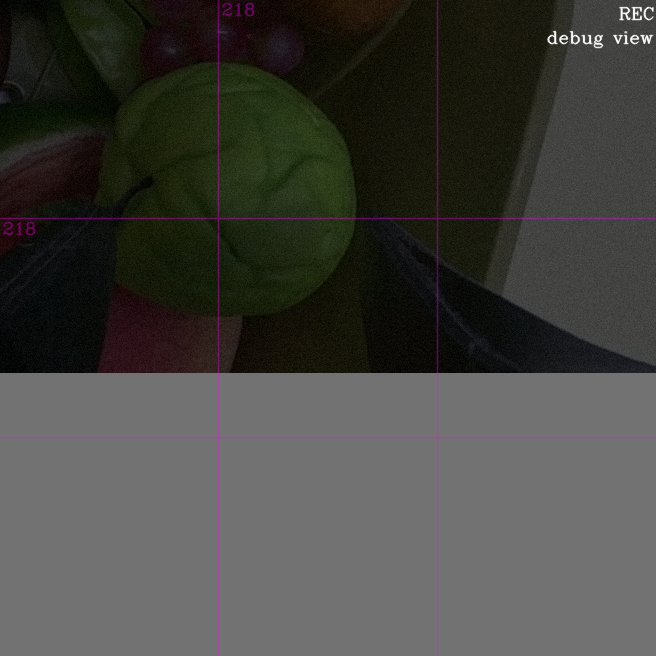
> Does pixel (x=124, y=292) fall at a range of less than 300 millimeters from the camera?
Yes
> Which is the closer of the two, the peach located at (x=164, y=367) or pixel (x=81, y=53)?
The peach located at (x=164, y=367)
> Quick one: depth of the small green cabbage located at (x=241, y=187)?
160 millimeters
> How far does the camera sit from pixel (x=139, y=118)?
174 millimeters
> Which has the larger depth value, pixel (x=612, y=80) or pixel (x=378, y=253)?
Pixel (x=612, y=80)
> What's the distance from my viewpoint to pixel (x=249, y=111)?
167 millimeters
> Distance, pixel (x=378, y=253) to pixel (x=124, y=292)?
91 millimeters
